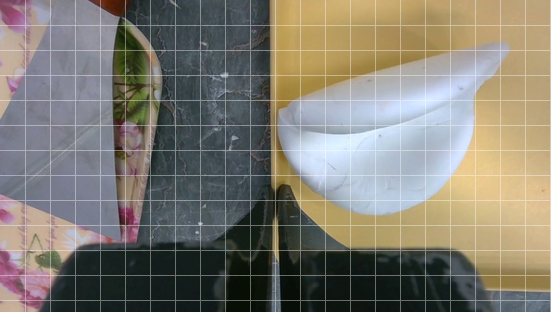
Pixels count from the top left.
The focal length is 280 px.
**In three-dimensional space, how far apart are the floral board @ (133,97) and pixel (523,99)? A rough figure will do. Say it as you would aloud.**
one hundred eighty-four millimetres

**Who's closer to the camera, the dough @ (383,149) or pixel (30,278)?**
the dough @ (383,149)

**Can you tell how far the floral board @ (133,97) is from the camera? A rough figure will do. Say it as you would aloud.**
one hundred thirty-two millimetres

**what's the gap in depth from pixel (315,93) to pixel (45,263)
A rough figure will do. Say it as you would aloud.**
sixty-three millimetres

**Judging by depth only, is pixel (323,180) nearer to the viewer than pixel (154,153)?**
yes

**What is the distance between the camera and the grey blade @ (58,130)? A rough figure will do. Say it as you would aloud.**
one hundred thirty millimetres

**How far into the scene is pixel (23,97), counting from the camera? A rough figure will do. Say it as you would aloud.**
one hundred twenty-three millimetres

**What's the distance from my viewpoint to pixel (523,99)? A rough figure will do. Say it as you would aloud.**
one hundred thirty-one millimetres

